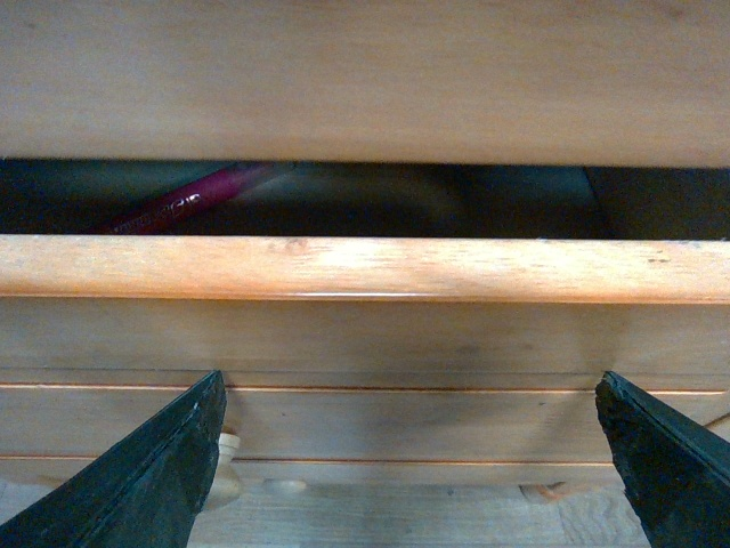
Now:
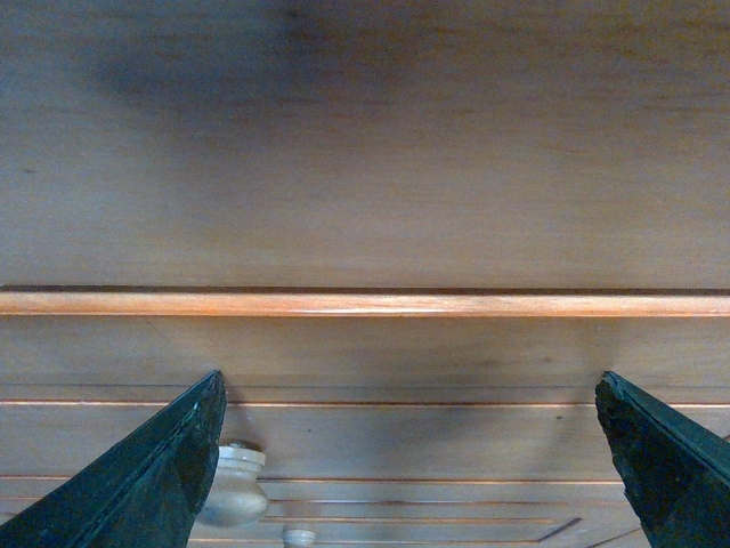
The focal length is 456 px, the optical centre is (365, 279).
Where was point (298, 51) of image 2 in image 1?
out of view
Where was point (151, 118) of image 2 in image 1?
out of view
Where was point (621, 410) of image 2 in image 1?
on the gripper
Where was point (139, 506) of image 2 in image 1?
on the gripper
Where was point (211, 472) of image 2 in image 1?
on the gripper
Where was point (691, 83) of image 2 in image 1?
out of view
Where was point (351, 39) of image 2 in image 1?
out of view
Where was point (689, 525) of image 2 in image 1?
on the gripper
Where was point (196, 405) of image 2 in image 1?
on the gripper
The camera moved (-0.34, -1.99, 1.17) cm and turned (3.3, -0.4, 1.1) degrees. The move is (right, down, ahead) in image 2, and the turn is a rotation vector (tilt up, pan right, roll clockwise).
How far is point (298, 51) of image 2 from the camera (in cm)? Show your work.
Same point in image 1: out of view, so can't triangulate
Estimated depth ≈ 5.0 cm
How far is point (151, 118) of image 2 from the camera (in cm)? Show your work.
Same point in image 1: out of view, so can't triangulate
Estimated depth ≈ 5.5 cm
